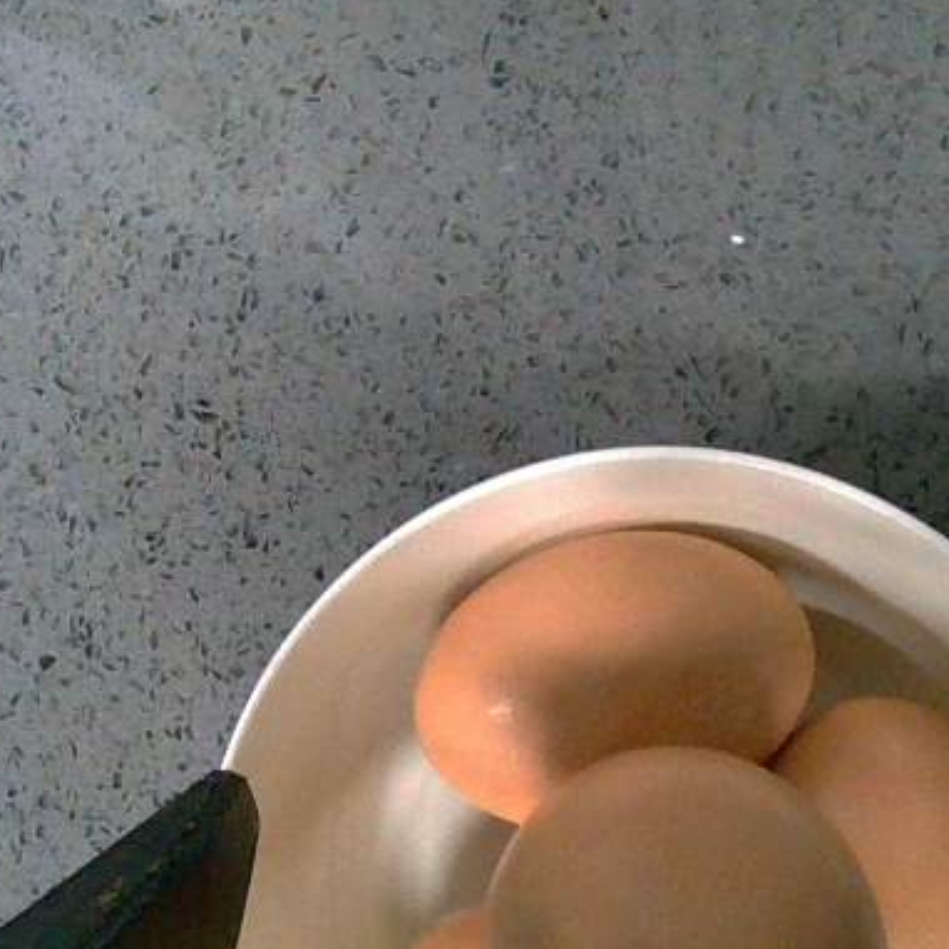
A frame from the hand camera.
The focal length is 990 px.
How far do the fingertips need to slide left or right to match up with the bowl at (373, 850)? 0.037 meters to the left.
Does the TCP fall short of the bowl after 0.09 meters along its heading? No.
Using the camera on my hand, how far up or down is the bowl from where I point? 0.042 meters down.
